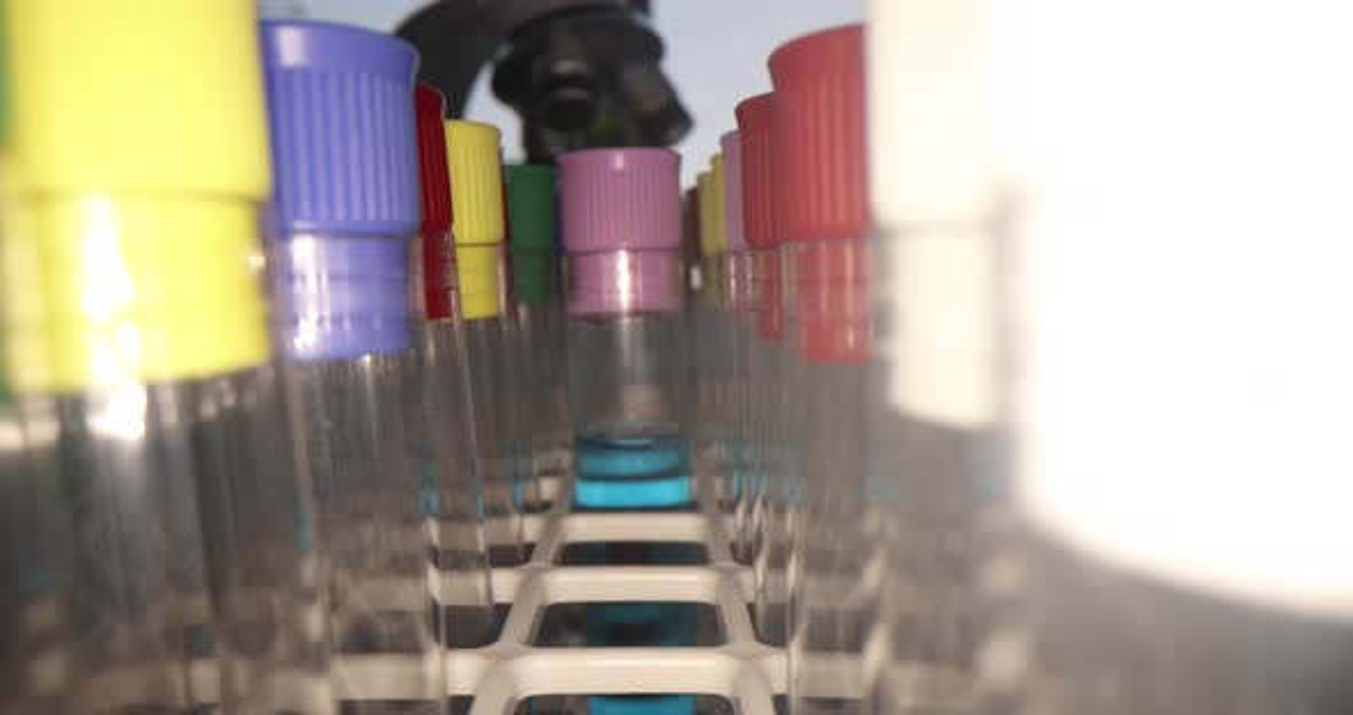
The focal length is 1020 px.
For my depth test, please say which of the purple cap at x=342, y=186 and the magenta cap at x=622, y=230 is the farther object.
The magenta cap.

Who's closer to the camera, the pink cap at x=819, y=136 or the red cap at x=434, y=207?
The pink cap.

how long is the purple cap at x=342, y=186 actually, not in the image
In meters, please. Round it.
0.02 meters.

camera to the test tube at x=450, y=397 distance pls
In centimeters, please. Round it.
10 centimeters.

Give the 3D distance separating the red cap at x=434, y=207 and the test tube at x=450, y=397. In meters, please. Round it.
0.02 meters.

